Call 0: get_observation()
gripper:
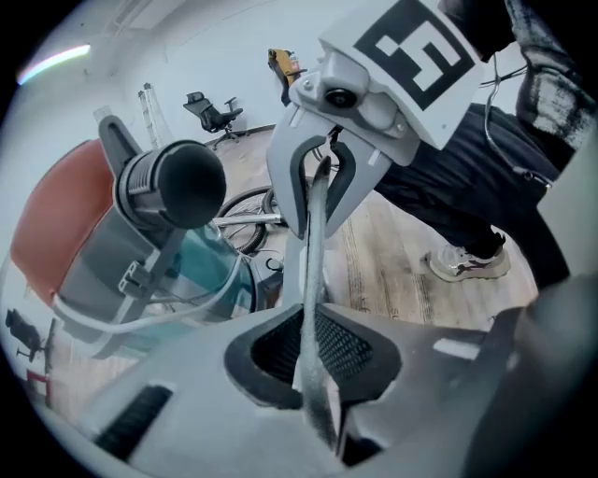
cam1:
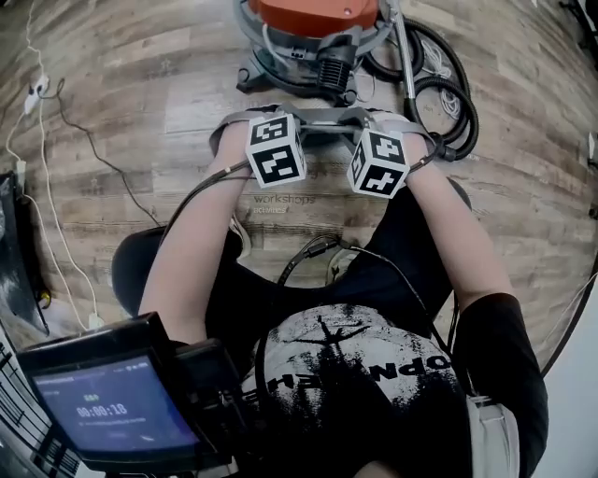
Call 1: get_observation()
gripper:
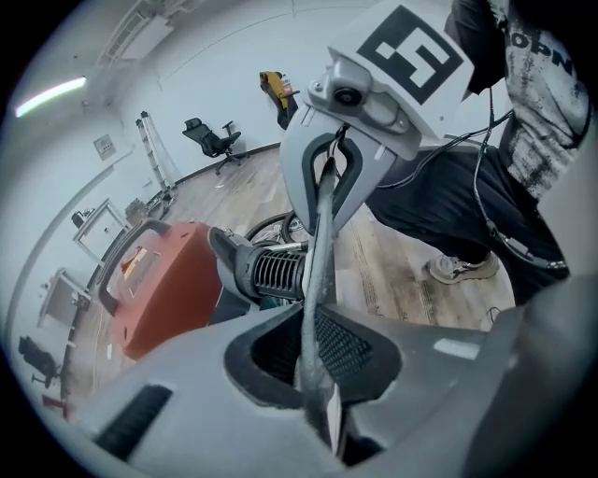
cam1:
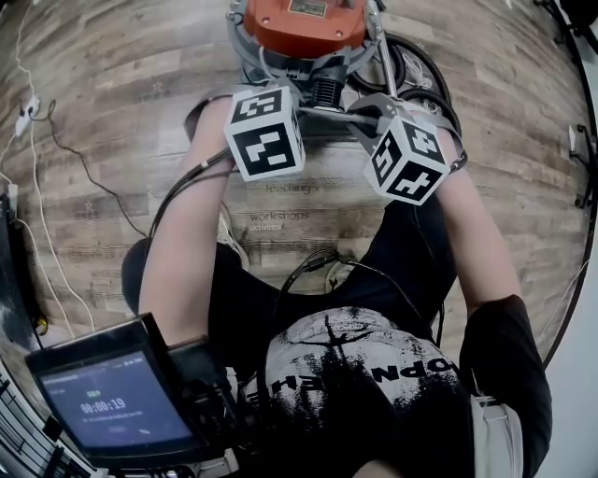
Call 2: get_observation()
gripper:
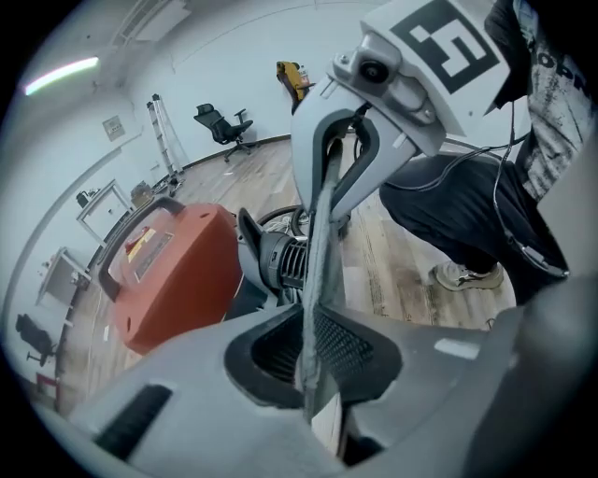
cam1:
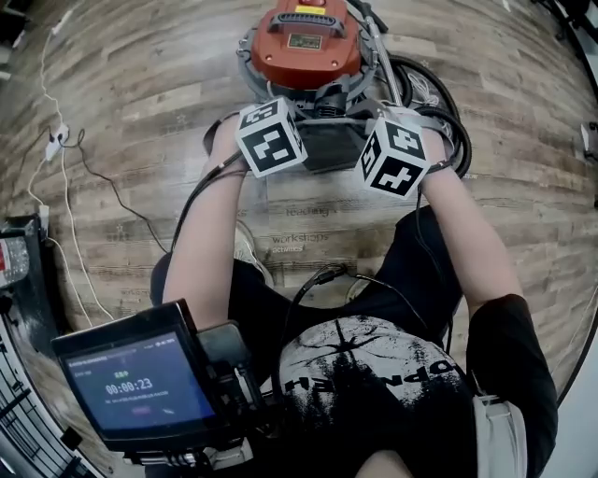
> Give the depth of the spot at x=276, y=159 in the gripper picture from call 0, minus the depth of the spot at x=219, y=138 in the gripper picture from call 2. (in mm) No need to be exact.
-1752
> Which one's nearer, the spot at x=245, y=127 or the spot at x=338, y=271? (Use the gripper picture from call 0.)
spot at x=338, y=271
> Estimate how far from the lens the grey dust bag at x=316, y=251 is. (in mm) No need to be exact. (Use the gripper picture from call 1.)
118
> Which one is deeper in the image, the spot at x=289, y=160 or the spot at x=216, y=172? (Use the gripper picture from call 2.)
spot at x=216, y=172
